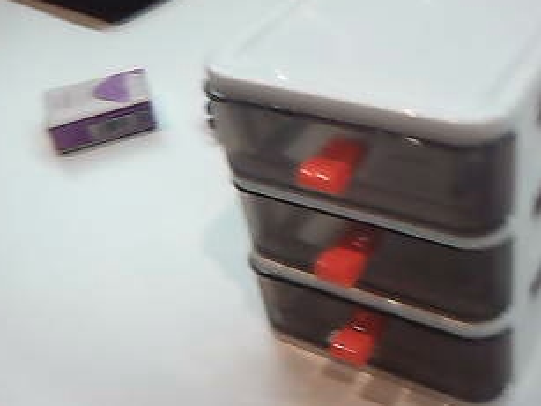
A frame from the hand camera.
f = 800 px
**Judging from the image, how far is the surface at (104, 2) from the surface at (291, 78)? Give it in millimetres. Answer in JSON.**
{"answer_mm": 502}

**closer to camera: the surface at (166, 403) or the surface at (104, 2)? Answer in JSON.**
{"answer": "surface at (166, 403)"}

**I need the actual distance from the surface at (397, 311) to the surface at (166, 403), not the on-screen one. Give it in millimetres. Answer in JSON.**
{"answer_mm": 127}

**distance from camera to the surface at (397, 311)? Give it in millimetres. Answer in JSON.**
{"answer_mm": 342}

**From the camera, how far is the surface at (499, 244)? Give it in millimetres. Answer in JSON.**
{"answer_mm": 296}

